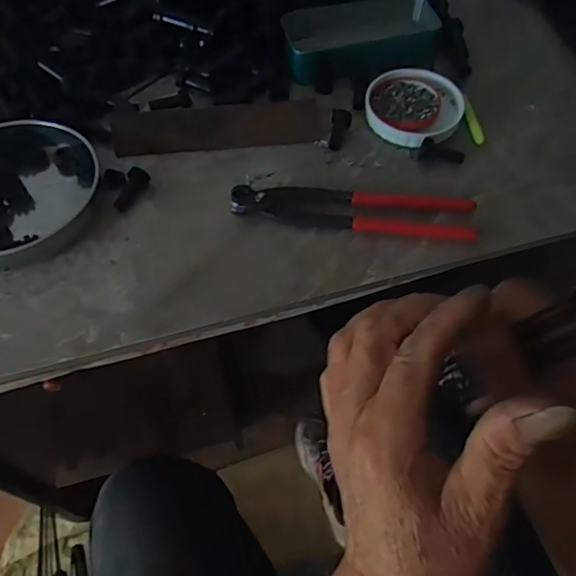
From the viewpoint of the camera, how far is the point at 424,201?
17.81 inches

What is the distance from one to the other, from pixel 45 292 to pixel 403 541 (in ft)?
1.057

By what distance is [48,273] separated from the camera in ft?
1.360

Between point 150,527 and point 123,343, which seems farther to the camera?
point 150,527

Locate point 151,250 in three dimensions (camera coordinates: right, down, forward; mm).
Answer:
(-109, -30, 425)

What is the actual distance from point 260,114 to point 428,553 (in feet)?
1.296

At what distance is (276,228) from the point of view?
1.422 ft

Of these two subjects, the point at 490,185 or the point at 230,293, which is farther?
the point at 490,185

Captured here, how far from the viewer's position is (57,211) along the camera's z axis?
1.501ft

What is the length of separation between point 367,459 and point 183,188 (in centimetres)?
32.3

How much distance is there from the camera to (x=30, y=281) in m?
0.411

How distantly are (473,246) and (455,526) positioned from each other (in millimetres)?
268

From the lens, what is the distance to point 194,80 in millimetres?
521

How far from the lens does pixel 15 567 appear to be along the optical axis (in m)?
1.003

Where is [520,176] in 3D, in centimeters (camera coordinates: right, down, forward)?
(20.6, -9.9, 47.1)

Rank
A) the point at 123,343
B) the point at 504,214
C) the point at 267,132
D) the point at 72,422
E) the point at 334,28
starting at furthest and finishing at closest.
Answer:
1. the point at 72,422
2. the point at 334,28
3. the point at 267,132
4. the point at 504,214
5. the point at 123,343

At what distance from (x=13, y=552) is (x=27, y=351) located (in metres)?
0.844

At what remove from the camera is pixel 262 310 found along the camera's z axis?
403mm

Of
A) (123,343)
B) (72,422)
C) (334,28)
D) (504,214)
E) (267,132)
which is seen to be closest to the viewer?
(123,343)

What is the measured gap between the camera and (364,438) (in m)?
0.206

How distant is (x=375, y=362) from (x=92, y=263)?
0.277m

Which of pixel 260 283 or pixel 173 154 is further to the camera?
pixel 173 154

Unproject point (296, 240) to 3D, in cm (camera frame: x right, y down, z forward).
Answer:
(0.7, -3.8, 42.8)
